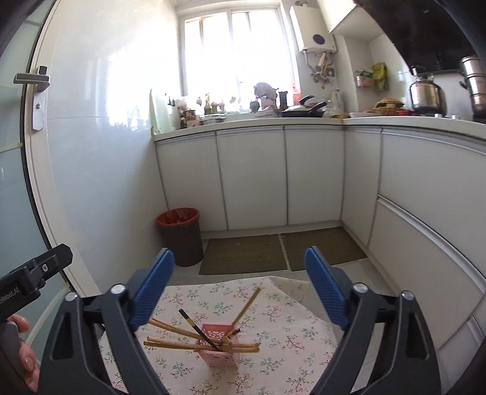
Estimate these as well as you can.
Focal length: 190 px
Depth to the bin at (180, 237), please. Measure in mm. 973
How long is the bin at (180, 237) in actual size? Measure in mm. 366
